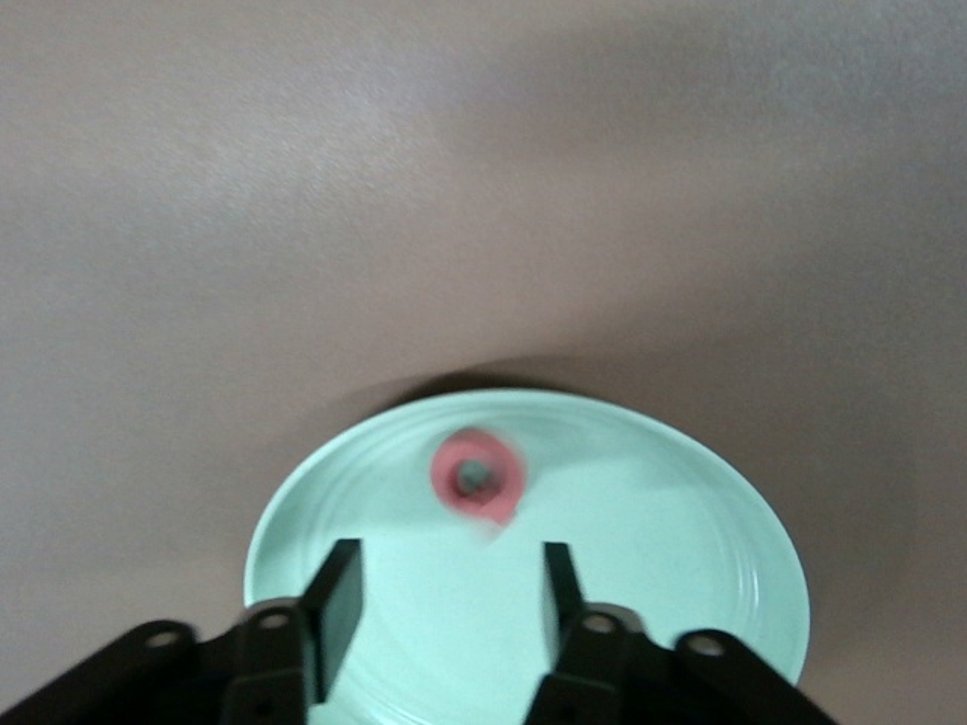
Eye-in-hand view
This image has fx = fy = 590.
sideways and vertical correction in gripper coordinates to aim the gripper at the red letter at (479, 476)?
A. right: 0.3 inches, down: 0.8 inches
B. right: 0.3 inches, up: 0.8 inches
B. right: 0.3 inches, up: 0.8 inches
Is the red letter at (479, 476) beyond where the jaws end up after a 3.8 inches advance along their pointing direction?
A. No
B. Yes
A. No
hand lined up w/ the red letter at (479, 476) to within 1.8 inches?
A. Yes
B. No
A. Yes
